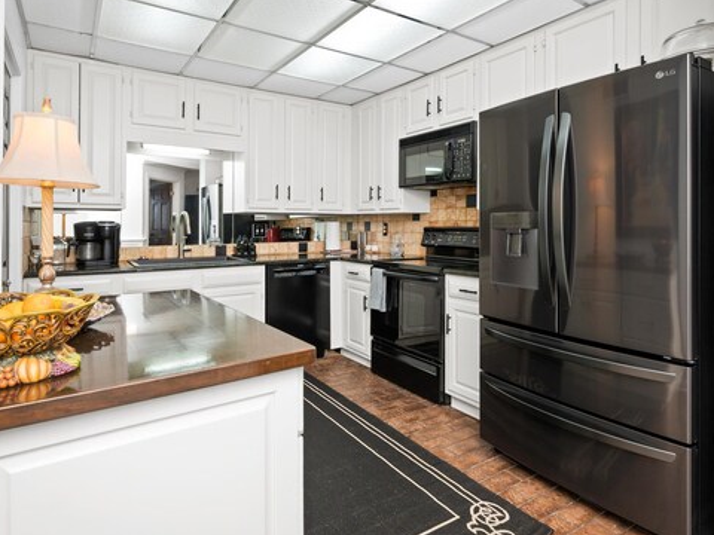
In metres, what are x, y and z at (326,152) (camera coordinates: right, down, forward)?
(-0.30, -1.12, 4.36)

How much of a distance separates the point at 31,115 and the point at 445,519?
2.01m

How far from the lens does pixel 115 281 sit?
3061mm

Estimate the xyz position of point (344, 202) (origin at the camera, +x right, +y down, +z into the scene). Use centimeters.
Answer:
(-13, -64, 446)

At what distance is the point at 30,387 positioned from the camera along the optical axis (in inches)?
30.9

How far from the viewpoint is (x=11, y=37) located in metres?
2.21

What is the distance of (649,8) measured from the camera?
230 cm

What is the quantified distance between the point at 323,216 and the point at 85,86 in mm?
2331

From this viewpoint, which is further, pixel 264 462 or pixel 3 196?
pixel 3 196

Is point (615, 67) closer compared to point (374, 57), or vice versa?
point (615, 67)

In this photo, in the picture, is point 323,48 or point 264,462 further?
point 323,48

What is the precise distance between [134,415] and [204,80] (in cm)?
345

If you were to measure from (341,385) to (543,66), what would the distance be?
8.31 ft

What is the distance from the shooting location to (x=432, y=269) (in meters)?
2.98

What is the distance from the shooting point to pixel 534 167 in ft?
6.81

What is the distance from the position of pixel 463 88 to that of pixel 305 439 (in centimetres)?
260

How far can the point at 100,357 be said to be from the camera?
0.98 metres

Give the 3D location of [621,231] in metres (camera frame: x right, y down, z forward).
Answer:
(1.01, -0.14, 1.76)

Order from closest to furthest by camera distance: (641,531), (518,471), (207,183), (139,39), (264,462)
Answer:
1. (264,462)
2. (641,531)
3. (518,471)
4. (139,39)
5. (207,183)

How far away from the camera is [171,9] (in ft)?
8.20

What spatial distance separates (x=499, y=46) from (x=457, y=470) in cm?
263

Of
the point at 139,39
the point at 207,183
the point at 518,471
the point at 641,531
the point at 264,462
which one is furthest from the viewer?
the point at 207,183

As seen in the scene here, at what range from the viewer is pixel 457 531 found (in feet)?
5.88
